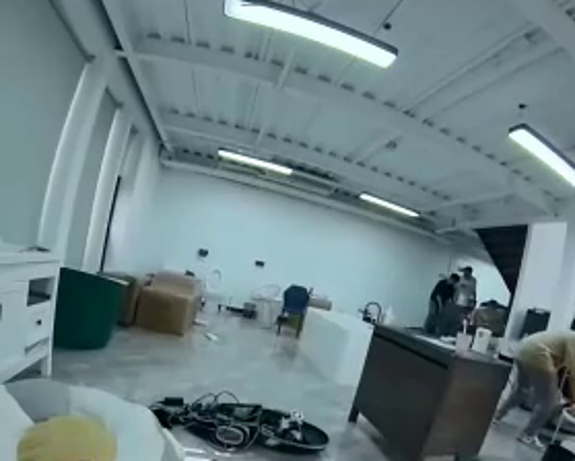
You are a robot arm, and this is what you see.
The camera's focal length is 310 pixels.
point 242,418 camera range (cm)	153.3
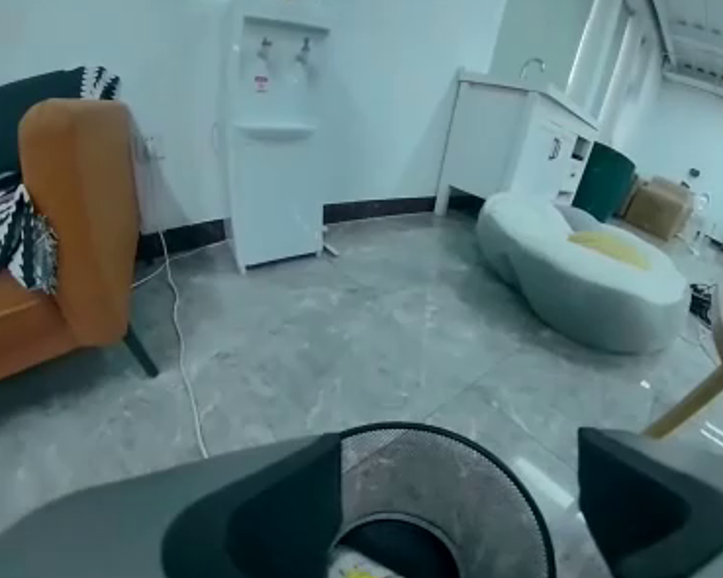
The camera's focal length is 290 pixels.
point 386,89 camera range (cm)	116.9
